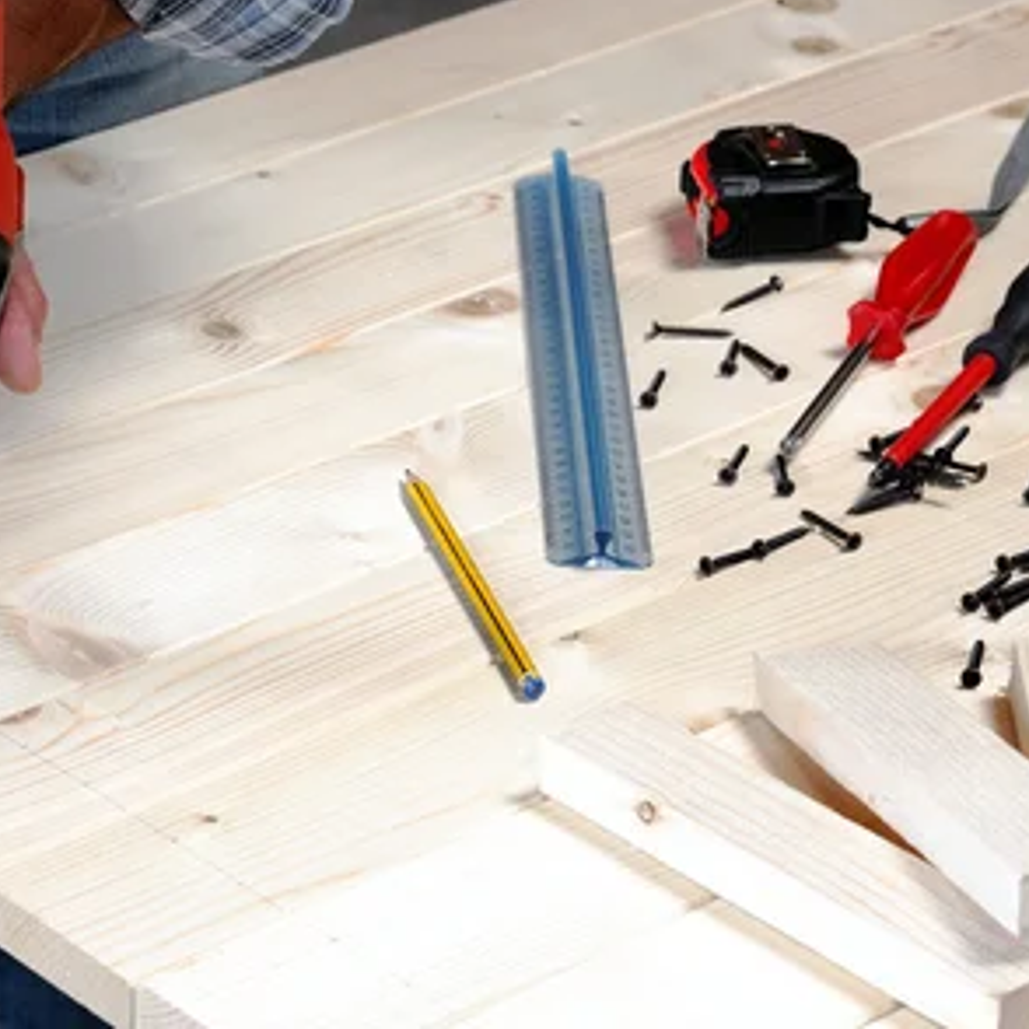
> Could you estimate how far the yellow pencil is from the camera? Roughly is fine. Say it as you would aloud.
one hundred sixty-three centimetres
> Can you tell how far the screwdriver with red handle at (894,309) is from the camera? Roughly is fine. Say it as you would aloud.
one hundred eighty-one centimetres
